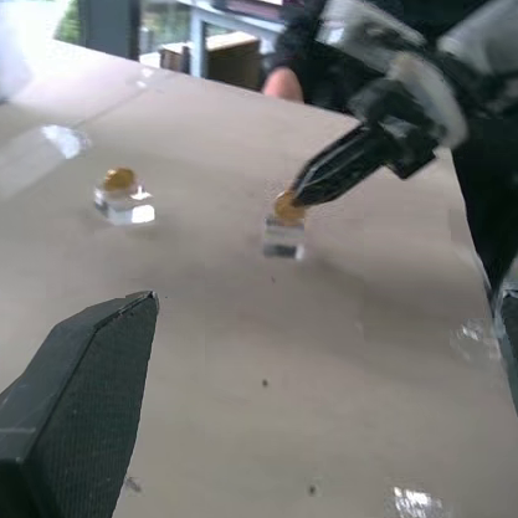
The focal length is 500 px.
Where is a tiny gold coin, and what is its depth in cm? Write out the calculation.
Location: (288, 213)
Edge pixels: (278, 197), (299, 221)
Size in pixels = √((299 − 278)² + (221 − 197)²) = 32 px
Real size ≈ 2.2 cm
Depth = focal length × real size ÷ size in pixels = 500 × 2.2 ÷ 32 = 34.4 cm
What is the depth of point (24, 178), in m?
0.369
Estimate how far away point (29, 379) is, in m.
0.066
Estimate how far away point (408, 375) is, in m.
0.267
